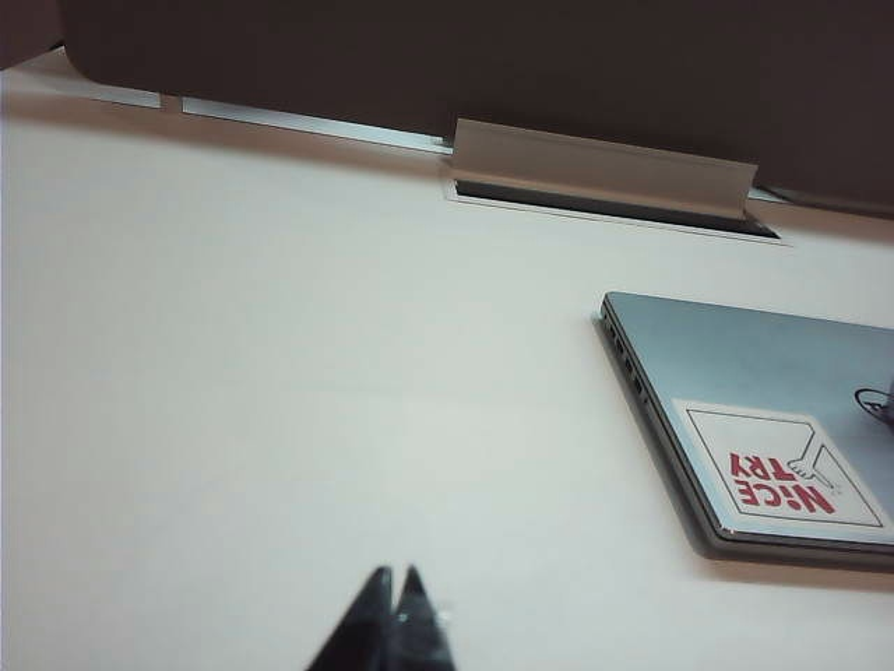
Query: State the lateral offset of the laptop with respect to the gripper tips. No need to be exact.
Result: That's 0.19 metres right.
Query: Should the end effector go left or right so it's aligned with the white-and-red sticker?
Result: I'm going with right.
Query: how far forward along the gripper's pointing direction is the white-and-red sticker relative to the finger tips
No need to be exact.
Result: The white-and-red sticker is 0.20 metres ahead.
